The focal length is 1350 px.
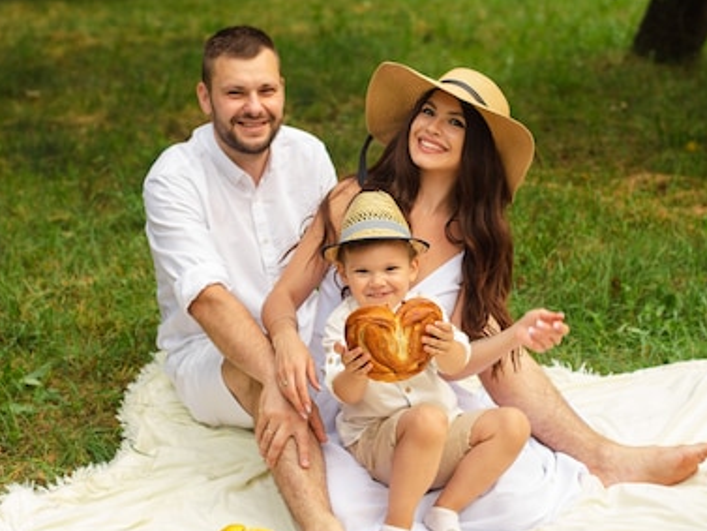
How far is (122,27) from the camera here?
13384mm

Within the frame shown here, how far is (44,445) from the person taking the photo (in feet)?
16.8

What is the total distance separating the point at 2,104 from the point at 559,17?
5.30 metres

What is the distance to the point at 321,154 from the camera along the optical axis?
515 cm

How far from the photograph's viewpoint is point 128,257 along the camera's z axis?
6.85m

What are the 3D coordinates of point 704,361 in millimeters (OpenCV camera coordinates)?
(1429, 390, 5472)

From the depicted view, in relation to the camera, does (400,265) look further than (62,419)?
No

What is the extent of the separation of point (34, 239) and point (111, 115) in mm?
2747

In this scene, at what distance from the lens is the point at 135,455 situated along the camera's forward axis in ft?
16.2

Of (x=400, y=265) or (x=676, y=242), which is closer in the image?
(x=400, y=265)

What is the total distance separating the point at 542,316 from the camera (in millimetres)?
3947

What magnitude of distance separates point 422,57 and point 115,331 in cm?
571

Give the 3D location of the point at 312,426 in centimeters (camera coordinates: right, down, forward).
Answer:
(-13, 52, 439)

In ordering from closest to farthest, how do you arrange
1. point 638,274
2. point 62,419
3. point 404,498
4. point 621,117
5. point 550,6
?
point 404,498 → point 62,419 → point 638,274 → point 621,117 → point 550,6

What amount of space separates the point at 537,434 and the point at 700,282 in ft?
6.04

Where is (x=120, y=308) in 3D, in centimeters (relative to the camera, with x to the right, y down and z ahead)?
(-108, 20, 627)

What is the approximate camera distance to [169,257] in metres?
4.75

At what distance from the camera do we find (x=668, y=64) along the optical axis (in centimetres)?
998

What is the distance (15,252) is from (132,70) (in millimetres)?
4438

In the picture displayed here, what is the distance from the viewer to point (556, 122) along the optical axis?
8995mm

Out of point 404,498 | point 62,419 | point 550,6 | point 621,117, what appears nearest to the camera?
point 404,498

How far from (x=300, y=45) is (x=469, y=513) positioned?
785 centimetres

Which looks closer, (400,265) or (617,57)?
(400,265)
